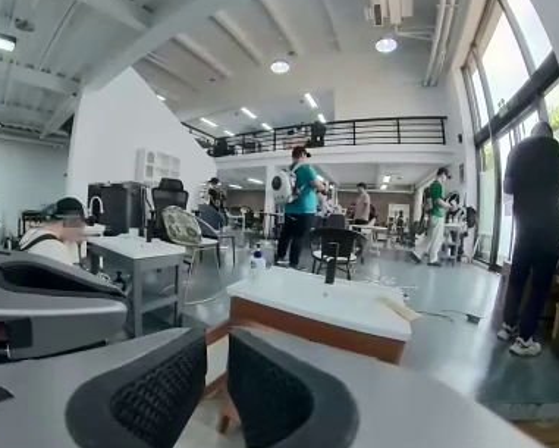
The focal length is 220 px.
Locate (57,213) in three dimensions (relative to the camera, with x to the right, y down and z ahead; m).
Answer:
(-1.191, -0.054, 0.831)

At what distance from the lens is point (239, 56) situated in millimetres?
6429

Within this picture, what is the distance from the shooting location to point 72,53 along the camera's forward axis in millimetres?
1493

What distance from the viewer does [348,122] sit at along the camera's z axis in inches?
246.64

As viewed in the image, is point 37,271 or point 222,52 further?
point 222,52

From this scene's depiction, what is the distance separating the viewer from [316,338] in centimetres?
66.7

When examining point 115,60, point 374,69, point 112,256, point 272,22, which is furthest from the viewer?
point 374,69

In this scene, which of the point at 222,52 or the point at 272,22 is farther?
the point at 222,52

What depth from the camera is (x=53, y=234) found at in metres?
0.790

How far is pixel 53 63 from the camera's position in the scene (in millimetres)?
1511

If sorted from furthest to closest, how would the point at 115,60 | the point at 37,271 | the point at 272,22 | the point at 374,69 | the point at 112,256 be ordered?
the point at 374,69, the point at 272,22, the point at 115,60, the point at 112,256, the point at 37,271

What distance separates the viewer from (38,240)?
2.267ft

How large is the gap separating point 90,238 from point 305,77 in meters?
7.561

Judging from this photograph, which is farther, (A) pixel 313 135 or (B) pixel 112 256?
(A) pixel 313 135

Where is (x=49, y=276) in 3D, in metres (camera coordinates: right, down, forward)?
(-0.151, 0.038, 0.096)

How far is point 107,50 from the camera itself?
164.3 cm

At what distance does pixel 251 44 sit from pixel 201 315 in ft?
24.377

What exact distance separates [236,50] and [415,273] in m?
7.677

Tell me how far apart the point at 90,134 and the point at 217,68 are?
245.86 inches

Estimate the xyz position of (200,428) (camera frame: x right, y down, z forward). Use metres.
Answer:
(-0.318, 1.006, 0.817)

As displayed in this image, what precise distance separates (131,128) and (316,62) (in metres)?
5.964

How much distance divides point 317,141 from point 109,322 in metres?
7.394

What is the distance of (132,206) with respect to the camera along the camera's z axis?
2.511 metres
